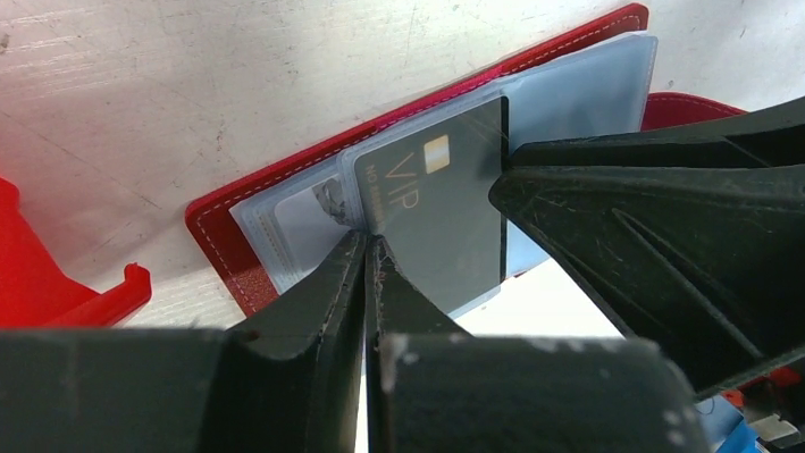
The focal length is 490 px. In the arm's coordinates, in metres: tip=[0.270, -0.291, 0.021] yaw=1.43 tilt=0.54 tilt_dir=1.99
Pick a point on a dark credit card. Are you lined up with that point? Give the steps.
Dark credit card: pixel (429, 174)
Where the gripper would land: (348, 218)
Gap right in the picture ≈ 0.023 m
Gap up in the picture ≈ 0.015 m
Picture right, in the arm's axes = (cos(yaw), sin(yaw)) = (cos(1.43), sin(1.43)) = (0.140, 0.990)
Picture up, in the arm's axes = (-sin(yaw), cos(yaw)) = (-0.990, 0.140)
Move = gap right × picture right + gap up × picture up = 0.023 × (0.140, 0.990) + 0.015 × (-0.990, 0.140) = (-0.012, 0.025) m
Goal = tip + move = (0.270, -0.291) + (-0.012, 0.025) = (0.258, -0.266) m
Length of the move = √((-0.012)² + 0.025²) = 0.028 m
Lined up (within 0.02 m)? 0.028 ≥ 0.02, so no
